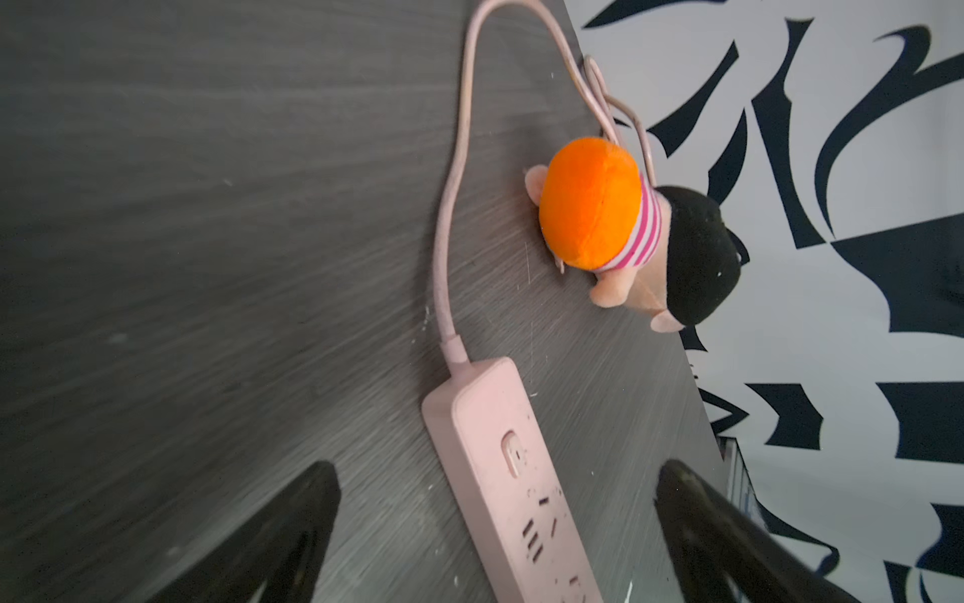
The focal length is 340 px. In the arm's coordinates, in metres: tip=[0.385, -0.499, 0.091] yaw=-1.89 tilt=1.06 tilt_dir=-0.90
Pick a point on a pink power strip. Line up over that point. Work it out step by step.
Pink power strip: at (485, 417)
Spot straight below the gripper: (379, 462)
Gap right in the image ≈ 0.030 m
Gap up in the image ≈ 0.016 m
Image right, in the arm's axes = (cos(yaw), sin(yaw)) = (cos(-1.89), sin(-1.89)) = (-0.314, -0.949)
Image up, in the arm's axes = (-sin(yaw), cos(yaw)) = (0.949, -0.314)
Move = gap right × image right + gap up × image up = 0.030 × (-0.314, -0.949) + 0.016 × (0.949, -0.314) = (0.006, -0.033) m
New position = tip + move = (0.385, -0.499) + (0.006, -0.033) = (0.391, -0.532) m
Length of the move = √(0.006² + (-0.033)²) = 0.034 m
Already lined up (within 0.02 m)? 0.034 ≥ 0.02, so no
